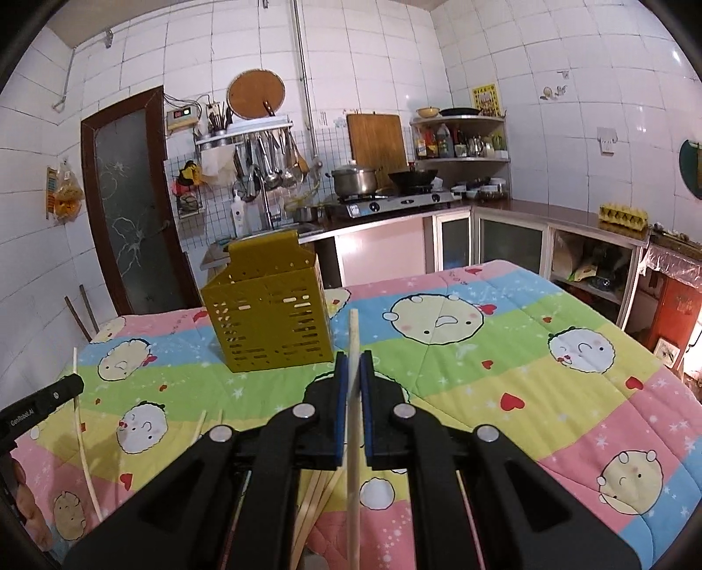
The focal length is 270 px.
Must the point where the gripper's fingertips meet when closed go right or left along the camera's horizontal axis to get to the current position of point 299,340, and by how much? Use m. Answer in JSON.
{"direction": "left", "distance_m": 0.068}

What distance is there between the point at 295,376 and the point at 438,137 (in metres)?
2.046

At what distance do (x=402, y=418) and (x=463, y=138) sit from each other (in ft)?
7.172

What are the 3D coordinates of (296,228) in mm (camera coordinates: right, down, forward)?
(-300, -321, 1420)

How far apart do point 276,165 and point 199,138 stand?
512mm

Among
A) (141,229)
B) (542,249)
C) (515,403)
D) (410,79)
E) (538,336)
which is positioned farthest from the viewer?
(410,79)

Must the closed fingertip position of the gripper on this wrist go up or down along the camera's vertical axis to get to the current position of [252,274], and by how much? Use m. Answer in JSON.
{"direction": "up", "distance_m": 0.056}

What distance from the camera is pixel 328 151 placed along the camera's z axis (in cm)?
161.1

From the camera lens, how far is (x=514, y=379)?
0.812ft

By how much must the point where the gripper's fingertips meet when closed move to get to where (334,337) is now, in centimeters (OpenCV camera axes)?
(-2.8, 3.8, 27.3)

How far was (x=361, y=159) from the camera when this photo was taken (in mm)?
1702

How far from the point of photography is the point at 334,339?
0.398 meters

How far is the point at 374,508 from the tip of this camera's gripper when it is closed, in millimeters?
140

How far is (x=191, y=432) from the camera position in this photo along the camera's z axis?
0.790 ft

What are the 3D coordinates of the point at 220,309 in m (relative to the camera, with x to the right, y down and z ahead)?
(-0.168, 0.027, 0.314)

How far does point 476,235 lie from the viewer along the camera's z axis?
5.041 feet

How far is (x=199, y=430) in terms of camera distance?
24.4 cm

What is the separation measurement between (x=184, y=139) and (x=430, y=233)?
1589 mm

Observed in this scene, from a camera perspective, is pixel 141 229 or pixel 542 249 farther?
pixel 141 229

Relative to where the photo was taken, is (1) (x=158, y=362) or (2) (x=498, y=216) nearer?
(1) (x=158, y=362)

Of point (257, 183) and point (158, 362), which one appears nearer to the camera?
point (158, 362)

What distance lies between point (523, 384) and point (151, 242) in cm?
184.7

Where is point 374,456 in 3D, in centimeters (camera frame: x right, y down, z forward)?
(0.6, 4.3, 6.0)

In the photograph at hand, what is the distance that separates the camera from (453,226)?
4.953ft

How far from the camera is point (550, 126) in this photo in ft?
3.944

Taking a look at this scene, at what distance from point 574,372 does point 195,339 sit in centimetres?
57.9

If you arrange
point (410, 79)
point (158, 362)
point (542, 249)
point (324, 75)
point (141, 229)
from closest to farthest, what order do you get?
point (158, 362)
point (542, 249)
point (141, 229)
point (324, 75)
point (410, 79)
